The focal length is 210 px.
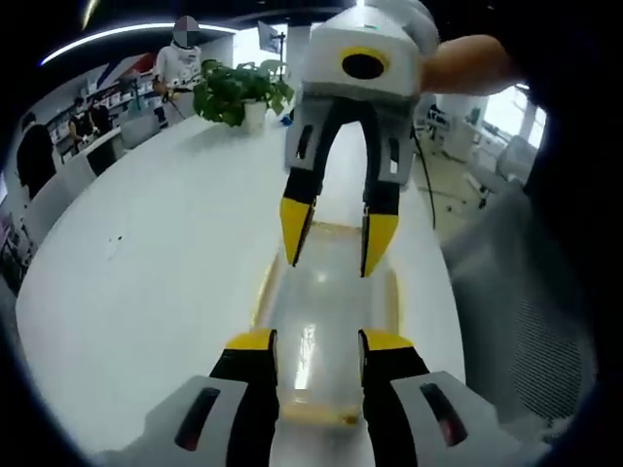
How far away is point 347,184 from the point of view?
42.9 cm

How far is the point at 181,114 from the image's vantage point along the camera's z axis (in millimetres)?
1000

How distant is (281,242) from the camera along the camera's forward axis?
0.30m

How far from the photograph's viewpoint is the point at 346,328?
0.21 meters

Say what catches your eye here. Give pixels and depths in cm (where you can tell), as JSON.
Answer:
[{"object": "clear plastic food container", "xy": [326, 292]}, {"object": "grey mesh chair", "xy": [516, 292]}, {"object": "potted plant", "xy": [238, 89], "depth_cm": 50.0}, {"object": "white table", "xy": [147, 273], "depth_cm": 22.9}]

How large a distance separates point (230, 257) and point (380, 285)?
0.684ft

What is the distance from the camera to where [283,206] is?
0.15 metres

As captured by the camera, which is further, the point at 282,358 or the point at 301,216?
the point at 282,358

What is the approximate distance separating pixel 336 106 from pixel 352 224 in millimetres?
225

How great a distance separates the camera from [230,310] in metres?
0.21

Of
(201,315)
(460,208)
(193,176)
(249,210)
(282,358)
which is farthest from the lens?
(460,208)

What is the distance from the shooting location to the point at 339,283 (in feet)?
0.84

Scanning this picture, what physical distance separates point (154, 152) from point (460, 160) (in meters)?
3.97

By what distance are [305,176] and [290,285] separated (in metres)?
0.15

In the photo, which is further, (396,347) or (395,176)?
(395,176)

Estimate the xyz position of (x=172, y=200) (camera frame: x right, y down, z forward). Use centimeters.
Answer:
(-30.8, -6.9, 35.6)

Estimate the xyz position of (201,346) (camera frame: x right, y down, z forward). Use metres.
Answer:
(-0.129, 0.126, 0.177)

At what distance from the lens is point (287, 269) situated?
10.43 inches
